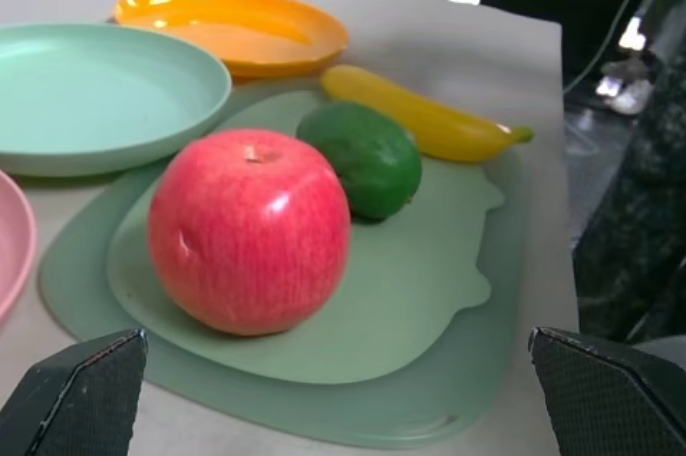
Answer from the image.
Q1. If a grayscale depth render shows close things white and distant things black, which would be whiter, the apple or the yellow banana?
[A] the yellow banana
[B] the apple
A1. [B] the apple

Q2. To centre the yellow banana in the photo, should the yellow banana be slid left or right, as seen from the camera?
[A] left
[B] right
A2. [A] left

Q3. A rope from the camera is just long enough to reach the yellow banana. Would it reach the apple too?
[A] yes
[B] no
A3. [A] yes

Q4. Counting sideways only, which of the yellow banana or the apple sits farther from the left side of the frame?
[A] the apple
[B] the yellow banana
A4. [B] the yellow banana

